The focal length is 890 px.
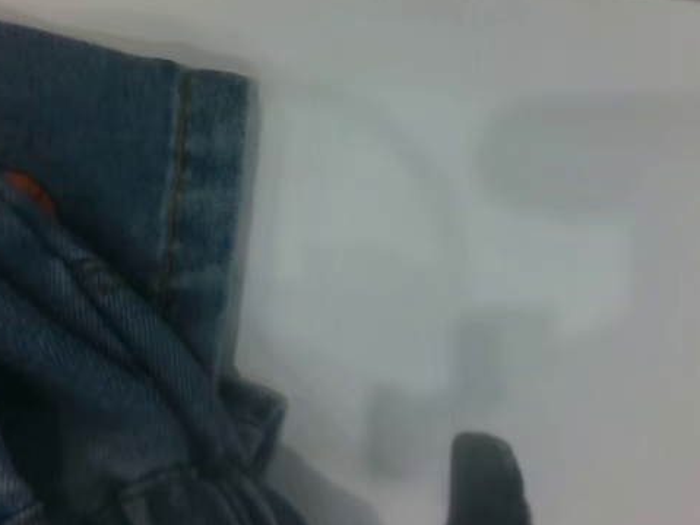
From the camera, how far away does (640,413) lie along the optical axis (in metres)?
0.244

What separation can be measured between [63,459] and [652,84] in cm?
18.5

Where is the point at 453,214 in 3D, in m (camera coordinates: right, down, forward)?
(0.029, -0.014, 0.249)

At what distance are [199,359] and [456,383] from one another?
2.80 inches

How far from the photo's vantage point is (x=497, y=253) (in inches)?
9.74

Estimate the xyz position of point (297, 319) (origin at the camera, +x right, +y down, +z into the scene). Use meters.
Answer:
(-0.015, 0.016, 0.248)

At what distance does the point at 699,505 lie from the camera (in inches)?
9.53

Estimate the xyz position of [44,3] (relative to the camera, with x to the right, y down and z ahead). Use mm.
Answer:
(-87, -74, 256)

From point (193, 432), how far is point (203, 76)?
9.8 centimetres

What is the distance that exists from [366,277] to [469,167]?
42 mm

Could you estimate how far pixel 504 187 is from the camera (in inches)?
9.78

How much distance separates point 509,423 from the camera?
0.245 m

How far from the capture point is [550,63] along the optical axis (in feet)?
0.820

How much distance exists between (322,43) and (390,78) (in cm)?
2.2

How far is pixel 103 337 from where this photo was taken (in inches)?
9.04

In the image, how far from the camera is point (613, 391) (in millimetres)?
244

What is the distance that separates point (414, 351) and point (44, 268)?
101 millimetres

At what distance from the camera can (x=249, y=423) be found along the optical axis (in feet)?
0.804
